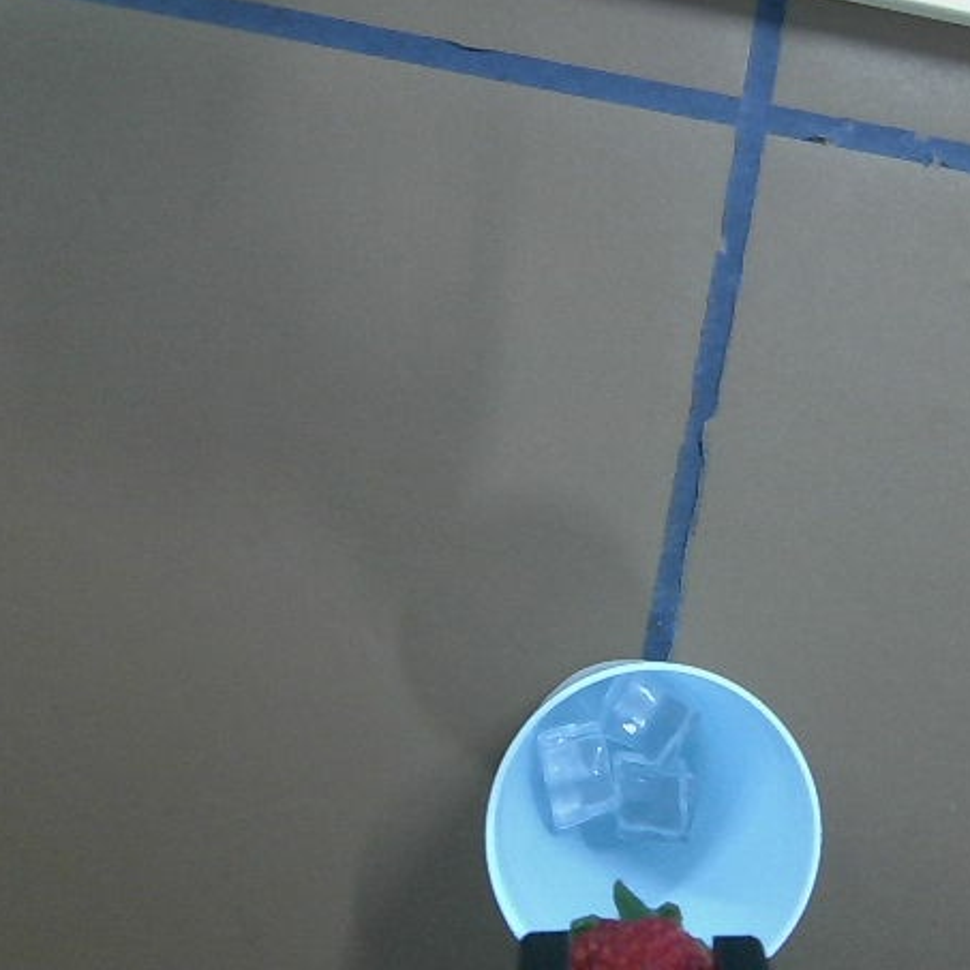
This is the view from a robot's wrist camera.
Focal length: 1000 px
- the ice at 574,754 width across (centimetres): 2.0
- the ice at 574,754 distance from viewpoint (centimetres): 30.0
- the ice at 574,754 overall length (centimetres): 2.9
